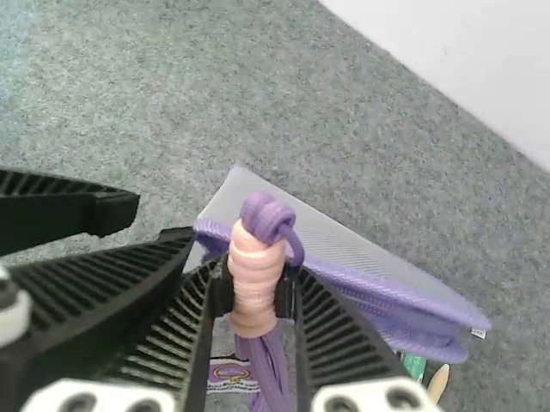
Which object, point (x=45, y=322) or point (x=212, y=171), has more distance to the camera?
point (x=212, y=171)
Which object, point (x=454, y=233) or point (x=51, y=300), has more distance to the camera?
point (x=454, y=233)
What's the spatial distance between point (x=540, y=208) and point (x=454, y=233) in m? Number only.
0.095
I need to know: is point (x=58, y=154) over 0.7 metres from the camera? Reply YES or NO.
NO
What depth does the camera see point (x=540, y=208) at in m? Number only.
0.377
Range to point (x=547, y=140) in m? Number only.
0.383
Based on this photo, what's the distance between point (x=212, y=171) and point (x=547, y=140) in m? Number only.
0.328
